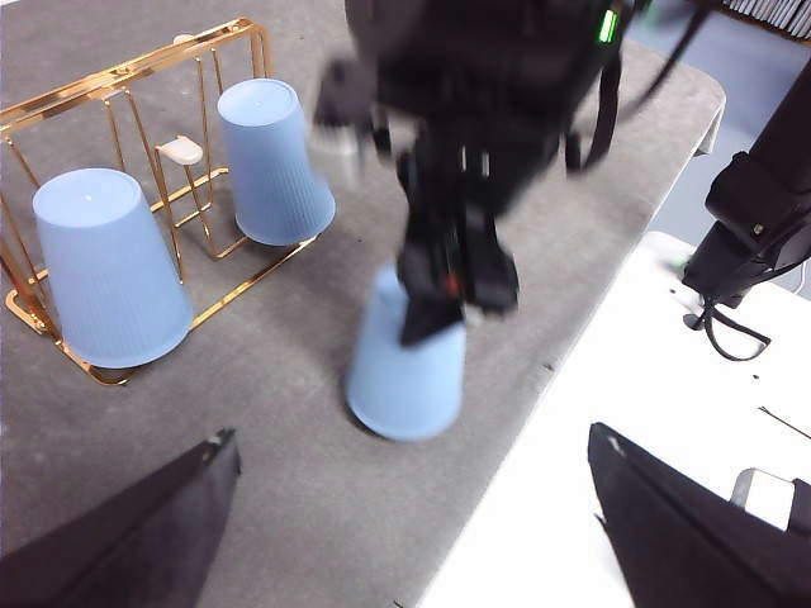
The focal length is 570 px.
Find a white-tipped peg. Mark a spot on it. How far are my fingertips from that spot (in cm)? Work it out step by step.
Where the fingertips would meet: at (419, 442), depth: about 12.3 cm
White-tipped peg: at (183, 148), depth: about 37.3 cm
Forward = object depth - fingertip depth = 37.3 - 12.3 = 25.0 cm
Right of the fingertips: about -15.1 cm
Down from the fingertips: about -13.0 cm
Total distance = sqrt(forward^2 + right^2 + down^2) = sqrt(25.0^2 + (-15.1)^2 + (-13.0)^2) = 32.0 cm
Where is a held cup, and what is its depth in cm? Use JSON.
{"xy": [403, 367], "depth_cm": 35.2}
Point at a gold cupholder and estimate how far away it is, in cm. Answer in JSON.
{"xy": [127, 76], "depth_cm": 36.3}
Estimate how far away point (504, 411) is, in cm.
45.1
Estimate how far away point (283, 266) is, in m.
0.513
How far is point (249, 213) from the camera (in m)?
0.455
